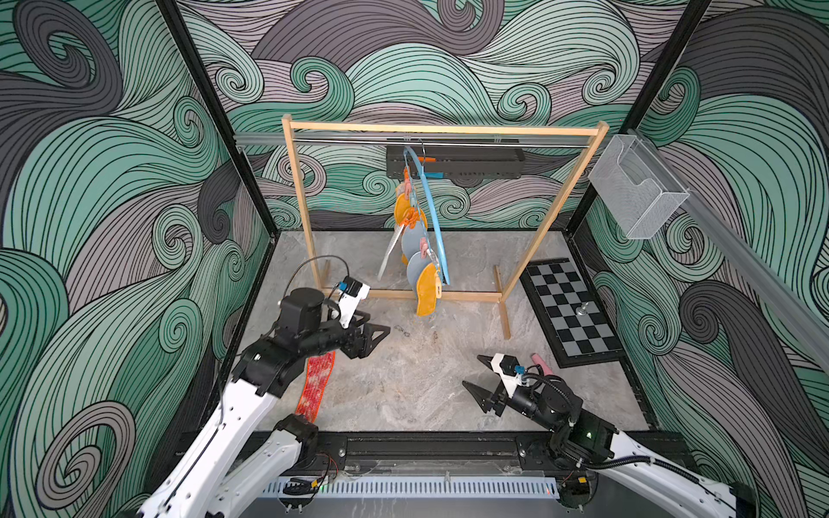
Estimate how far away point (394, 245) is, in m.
0.82
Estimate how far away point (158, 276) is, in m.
0.71
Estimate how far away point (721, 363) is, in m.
0.69
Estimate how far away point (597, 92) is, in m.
0.88
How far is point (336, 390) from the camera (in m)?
0.85
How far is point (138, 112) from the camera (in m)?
0.66
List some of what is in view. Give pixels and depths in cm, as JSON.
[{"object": "wooden clothes rack", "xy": [501, 294], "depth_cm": 99.1}, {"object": "white slotted cable duct", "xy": [329, 487], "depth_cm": 71.1}, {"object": "black white chessboard", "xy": [574, 327], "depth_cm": 92.5}]
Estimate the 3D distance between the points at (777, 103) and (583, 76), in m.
0.40
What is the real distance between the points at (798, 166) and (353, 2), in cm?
94.0
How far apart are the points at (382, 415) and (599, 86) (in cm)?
106.3
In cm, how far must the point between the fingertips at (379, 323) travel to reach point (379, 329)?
5.5
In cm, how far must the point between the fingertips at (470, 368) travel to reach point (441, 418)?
17.2
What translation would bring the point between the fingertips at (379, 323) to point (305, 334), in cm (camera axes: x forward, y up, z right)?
-13.7, 1.2, -11.6
